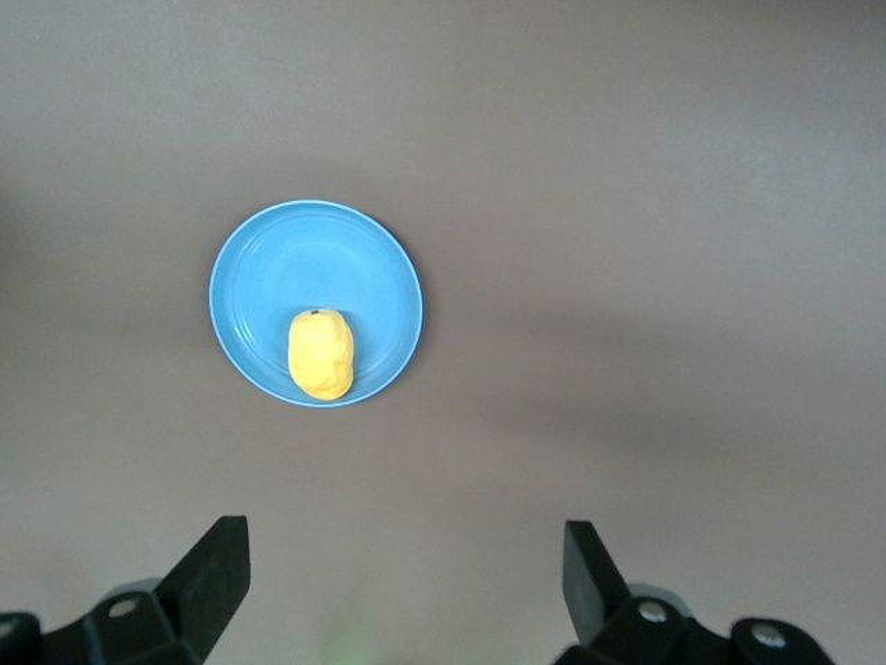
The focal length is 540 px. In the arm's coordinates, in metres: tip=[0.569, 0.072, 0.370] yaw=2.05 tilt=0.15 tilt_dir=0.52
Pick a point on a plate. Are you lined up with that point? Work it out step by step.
Plate: pixel (270, 276)
Where the gripper would land: (428, 298)
Offset right in the image ≈ -0.150 m
Offset up in the image ≈ 0.024 m
Image right, in the arm's axes = (cos(yaw), sin(yaw)) = (cos(2.05), sin(2.05)) = (-0.461, 0.887)
Image up, in the arm's axes = (-sin(yaw), cos(yaw)) = (-0.887, -0.461)
Move = offset right · image right + offset up · image up = -0.150 · (-0.461, 0.887) + 0.024 · (-0.887, -0.461) = (0.048, -0.144) m
Goal = tip + move = (0.569, 0.072) + (0.048, -0.144) = (0.617, -0.072) m
Length of the move = √(0.048² + (-0.144)²) = 0.152 m
Lined up (within 0.02 m)? 0.152 ≥ 0.02, so no
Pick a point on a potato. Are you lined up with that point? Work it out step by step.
Potato: pixel (320, 358)
Where the gripper would land: (428, 298)
Offset right in the image ≈ -0.098 m
Offset up in the image ≈ -0.044 m
Image right, in the arm's axes = (cos(yaw), sin(yaw)) = (cos(2.05), sin(2.05)) = (-0.461, 0.887)
Image up, in the arm's axes = (-sin(yaw), cos(yaw)) = (-0.887, -0.461)
Move = offset right · image right + offset up · image up = -0.098 · (-0.461, 0.887) + (-0.044) · (-0.887, -0.461) = (0.084, -0.067) m
Goal = tip + move = (0.569, 0.072) + (0.084, -0.067) = (0.653, 0.005) m
Length of the move = √(0.084² + (-0.067)²) = 0.107 m
Lined up (within 0.02 m)? 0.107 ≥ 0.02, so no
